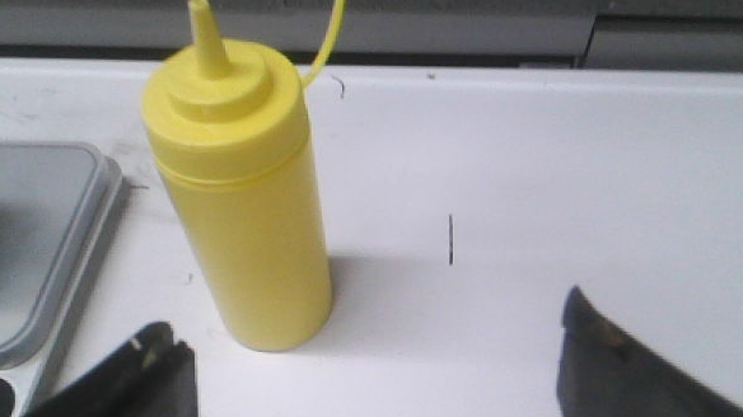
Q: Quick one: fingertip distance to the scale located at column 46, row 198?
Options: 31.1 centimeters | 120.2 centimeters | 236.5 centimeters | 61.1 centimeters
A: 31.1 centimeters
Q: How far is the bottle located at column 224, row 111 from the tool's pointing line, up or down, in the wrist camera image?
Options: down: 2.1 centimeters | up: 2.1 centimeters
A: up: 2.1 centimeters
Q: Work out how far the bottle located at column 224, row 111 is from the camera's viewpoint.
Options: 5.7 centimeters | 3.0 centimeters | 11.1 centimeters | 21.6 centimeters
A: 21.6 centimeters
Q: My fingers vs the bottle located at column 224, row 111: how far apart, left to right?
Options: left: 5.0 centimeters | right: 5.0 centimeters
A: left: 5.0 centimeters
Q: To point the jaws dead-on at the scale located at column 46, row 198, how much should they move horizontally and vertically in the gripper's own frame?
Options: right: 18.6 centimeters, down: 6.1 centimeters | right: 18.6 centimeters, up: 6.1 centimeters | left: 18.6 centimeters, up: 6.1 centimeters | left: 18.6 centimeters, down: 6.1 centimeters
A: left: 18.6 centimeters, down: 6.1 centimeters
